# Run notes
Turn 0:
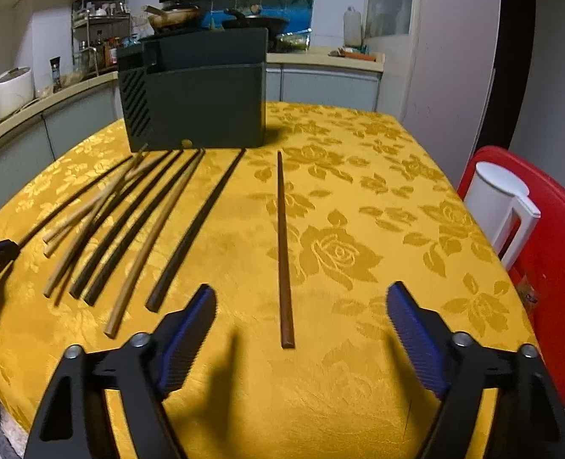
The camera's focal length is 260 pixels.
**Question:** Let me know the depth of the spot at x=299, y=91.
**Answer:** around 91.6 cm

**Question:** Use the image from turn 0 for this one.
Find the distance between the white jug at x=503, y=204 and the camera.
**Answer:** around 35.3 cm

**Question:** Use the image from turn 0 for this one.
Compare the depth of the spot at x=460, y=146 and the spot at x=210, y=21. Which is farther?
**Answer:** the spot at x=210, y=21

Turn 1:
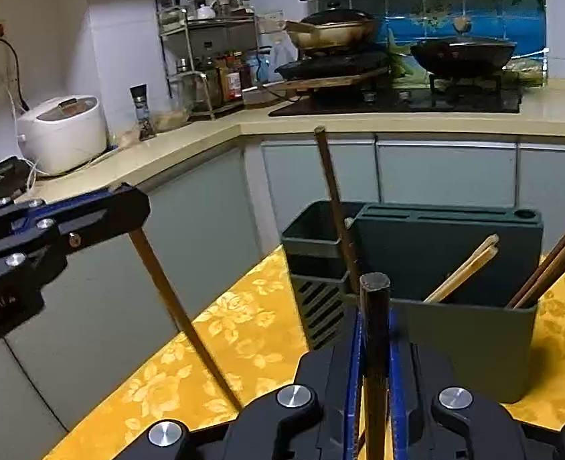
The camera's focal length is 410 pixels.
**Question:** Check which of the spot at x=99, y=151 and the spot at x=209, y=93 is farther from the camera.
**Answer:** the spot at x=209, y=93

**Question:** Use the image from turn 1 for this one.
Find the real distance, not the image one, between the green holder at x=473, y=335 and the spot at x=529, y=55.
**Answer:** around 129.9 cm

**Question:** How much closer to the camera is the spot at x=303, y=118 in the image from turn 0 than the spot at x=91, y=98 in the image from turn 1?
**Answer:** 68.7 cm

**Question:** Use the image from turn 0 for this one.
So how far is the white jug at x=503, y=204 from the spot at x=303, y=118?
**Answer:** around 41.8 cm

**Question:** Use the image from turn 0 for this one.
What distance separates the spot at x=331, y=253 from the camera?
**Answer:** around 19.2 cm

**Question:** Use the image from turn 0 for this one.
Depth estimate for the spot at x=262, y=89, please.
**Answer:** around 29.6 cm

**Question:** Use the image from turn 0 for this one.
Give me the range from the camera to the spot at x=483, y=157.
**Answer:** around 51.2 cm

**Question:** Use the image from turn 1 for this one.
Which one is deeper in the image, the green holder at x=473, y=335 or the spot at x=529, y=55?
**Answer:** the spot at x=529, y=55

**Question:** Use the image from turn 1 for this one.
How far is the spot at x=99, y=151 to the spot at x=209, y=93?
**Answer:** around 44.2 cm

